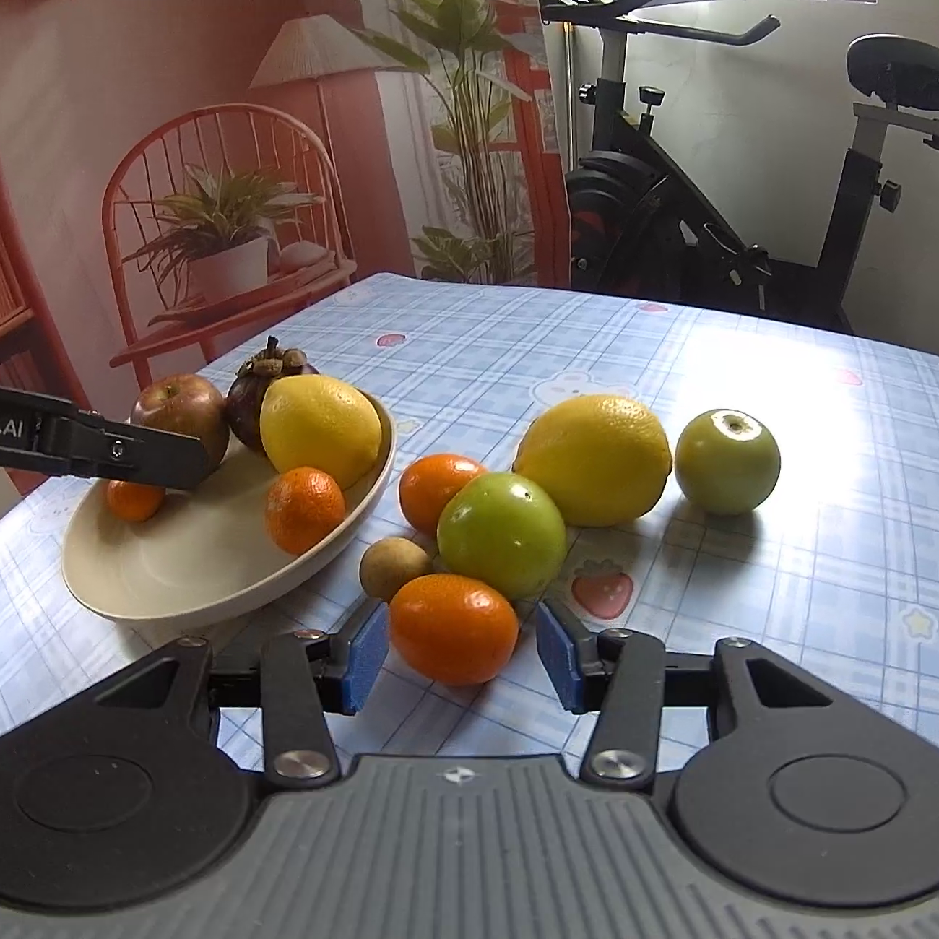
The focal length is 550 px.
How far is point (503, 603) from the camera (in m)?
0.15
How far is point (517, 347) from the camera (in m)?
0.36
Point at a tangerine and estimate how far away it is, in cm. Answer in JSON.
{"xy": [454, 627], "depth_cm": 14.6}
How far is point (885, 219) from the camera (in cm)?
74.3
